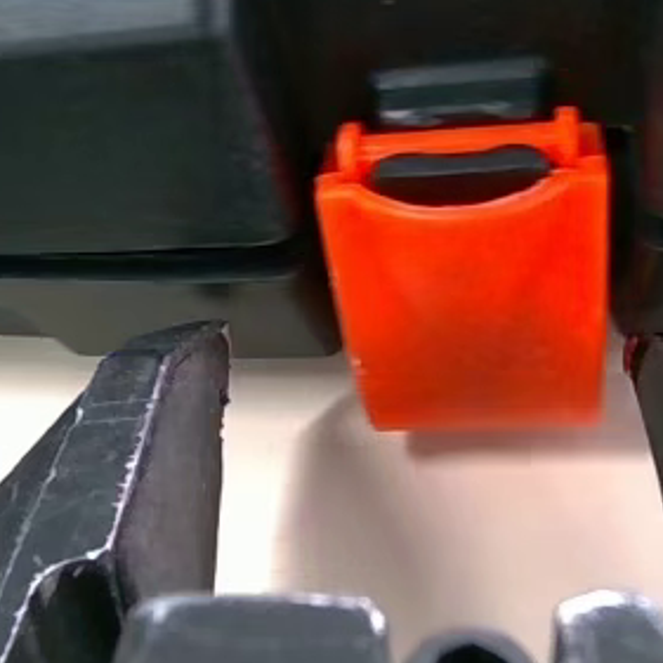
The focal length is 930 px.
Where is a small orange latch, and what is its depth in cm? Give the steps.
Position in the image: (468, 298)
Endpoints: (330, 284), (610, 263)
Apparent size = sqrt((610 - 330)^2 + (284 - 263)^2) = 281 px
True size: about 2.6 cm
Distance from the camera = focal length * true size / apparent size = 930 * 2.6 / 281 = 8.6 cm
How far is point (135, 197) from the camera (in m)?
0.09
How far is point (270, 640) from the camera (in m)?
0.06
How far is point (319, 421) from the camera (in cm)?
12.7
